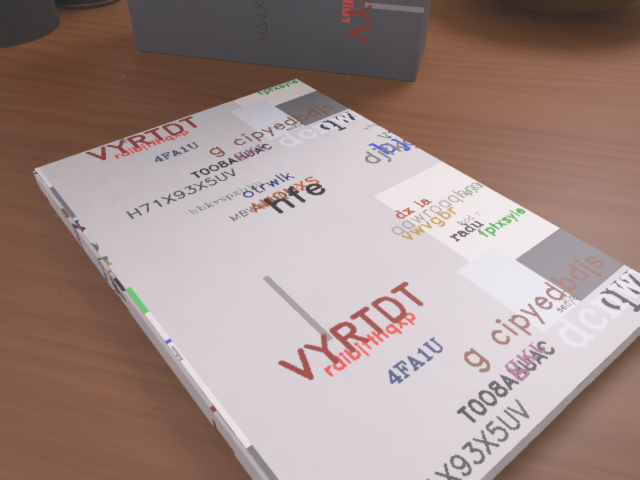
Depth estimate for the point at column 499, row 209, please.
0.214 metres, roughly.
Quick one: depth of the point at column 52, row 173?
The depth is 0.231 metres.
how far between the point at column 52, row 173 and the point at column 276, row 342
Just about 0.132 metres.
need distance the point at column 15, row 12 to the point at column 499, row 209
Roughly 0.321 metres in a straight line.
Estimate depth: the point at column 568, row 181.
Somewhere near 0.247 metres.
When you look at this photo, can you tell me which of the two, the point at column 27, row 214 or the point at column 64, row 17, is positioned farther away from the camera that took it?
Probably the point at column 64, row 17.
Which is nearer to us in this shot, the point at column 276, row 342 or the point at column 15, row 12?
It's the point at column 276, row 342.
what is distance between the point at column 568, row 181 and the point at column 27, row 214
approx 0.231 metres
